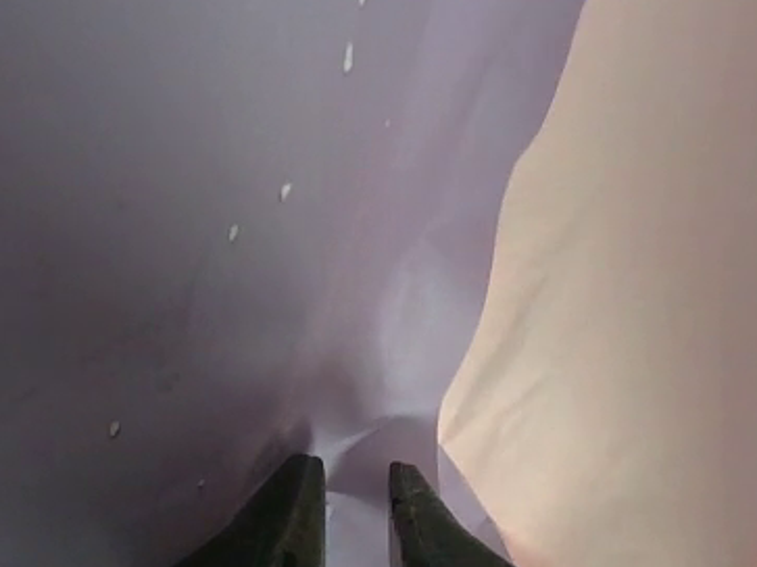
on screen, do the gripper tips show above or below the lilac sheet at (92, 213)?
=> below
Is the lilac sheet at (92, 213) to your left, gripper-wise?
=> yes
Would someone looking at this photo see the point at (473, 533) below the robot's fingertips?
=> yes
